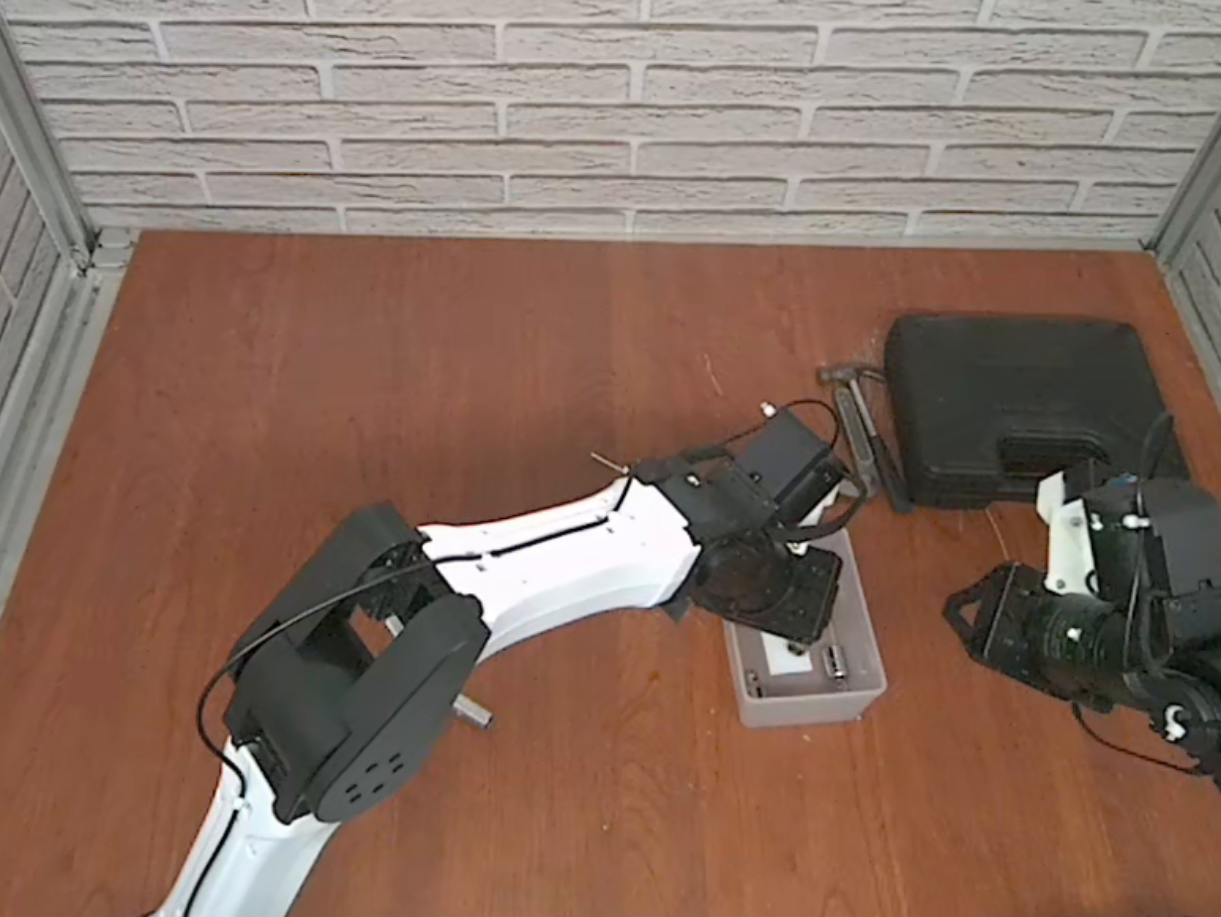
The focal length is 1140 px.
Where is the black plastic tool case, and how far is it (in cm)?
(963, 389), 105.2 cm
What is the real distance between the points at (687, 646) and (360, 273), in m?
0.526
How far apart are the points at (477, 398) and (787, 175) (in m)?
0.407
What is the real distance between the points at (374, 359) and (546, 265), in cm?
21.2
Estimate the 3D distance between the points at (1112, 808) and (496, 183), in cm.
80.1
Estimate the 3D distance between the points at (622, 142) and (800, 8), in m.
0.223
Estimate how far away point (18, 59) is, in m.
1.083
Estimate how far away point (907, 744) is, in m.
0.891
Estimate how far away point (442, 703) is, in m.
0.519
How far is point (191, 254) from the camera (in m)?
1.229
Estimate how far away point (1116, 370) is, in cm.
106.5
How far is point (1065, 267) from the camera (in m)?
1.225
